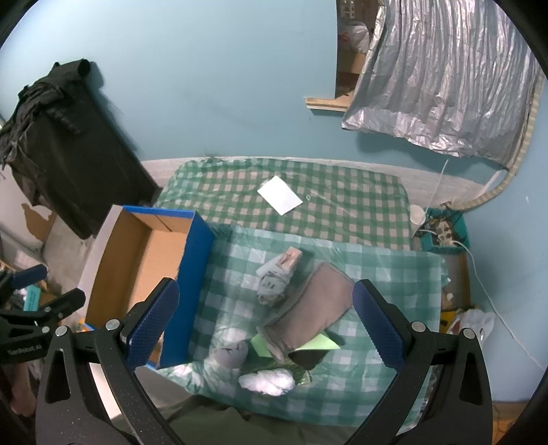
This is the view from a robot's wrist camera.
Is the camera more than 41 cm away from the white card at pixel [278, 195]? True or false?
True

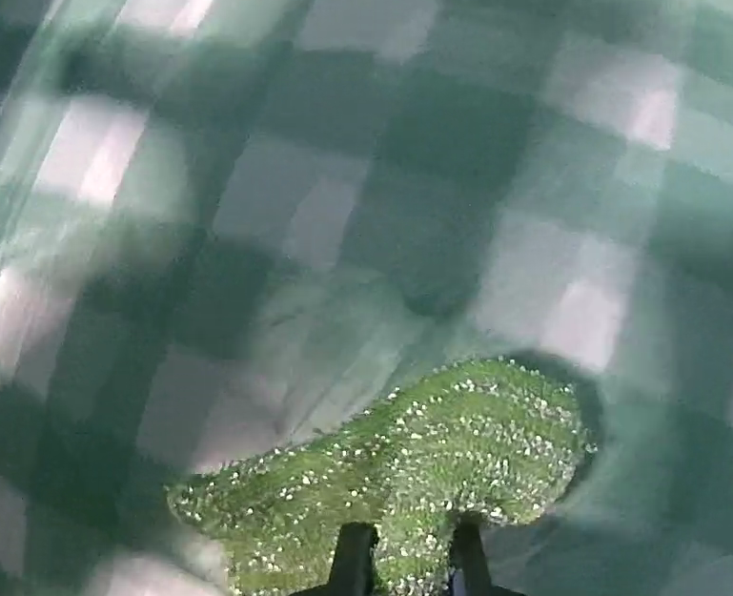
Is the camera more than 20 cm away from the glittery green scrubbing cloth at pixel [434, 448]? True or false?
False

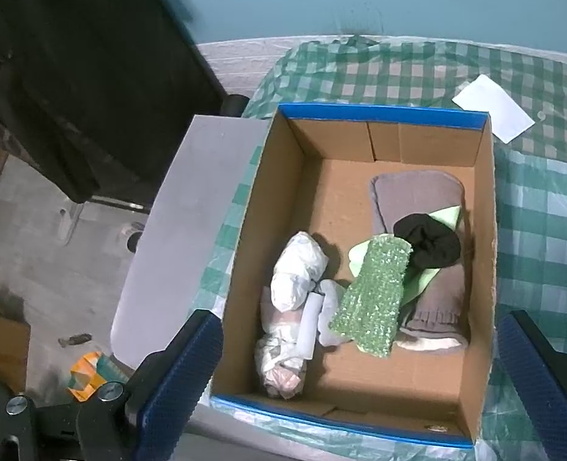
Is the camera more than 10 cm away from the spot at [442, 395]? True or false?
True

